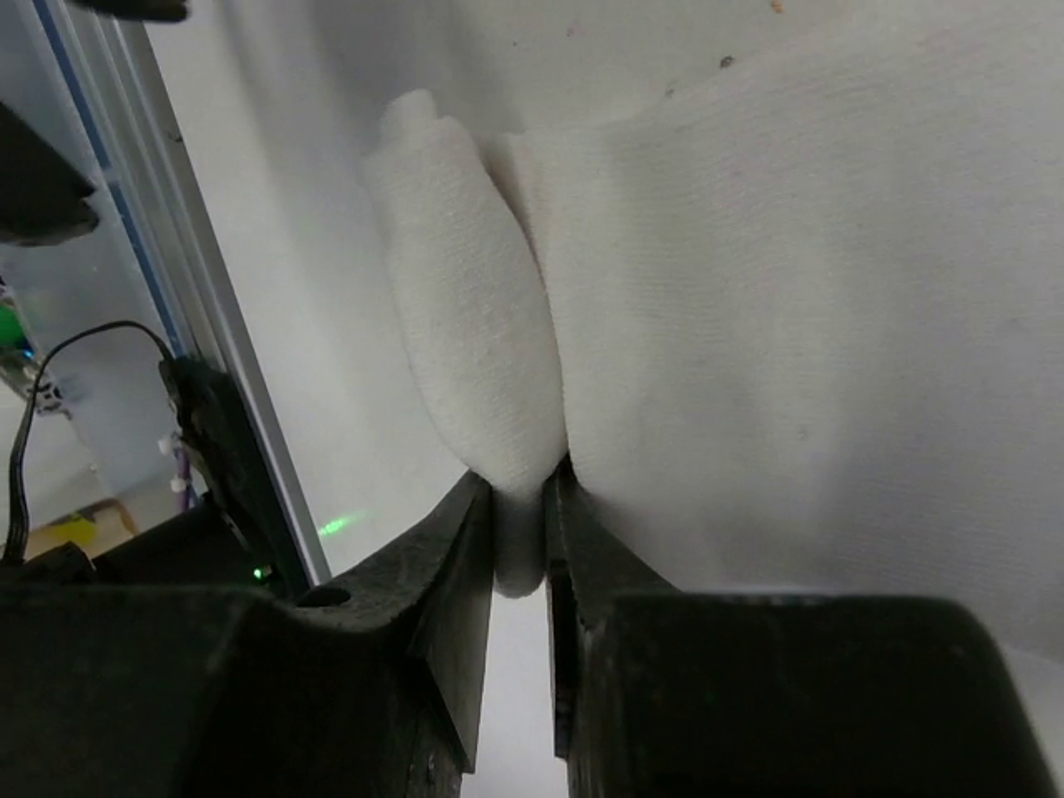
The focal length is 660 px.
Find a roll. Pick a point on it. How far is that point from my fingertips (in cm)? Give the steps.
Where the fingertips would meet: at (522, 476), depth ≈ 14.9 cm
Roll: at (474, 316), depth ≈ 12.3 cm
Forward = object depth - fingertip depth = 12.3 - 14.9 = -2.6 cm
Right of the fingertips ≈ -0.8 cm
Down from the fingertips ≈ -3.3 cm
Total distance = √(forward² + right² + down²) = √((-2.6)² + (-0.8)² + (-3.3)²) = 4.3 cm
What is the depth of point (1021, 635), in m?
0.097
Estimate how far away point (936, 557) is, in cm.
10.1
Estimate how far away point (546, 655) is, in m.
0.200
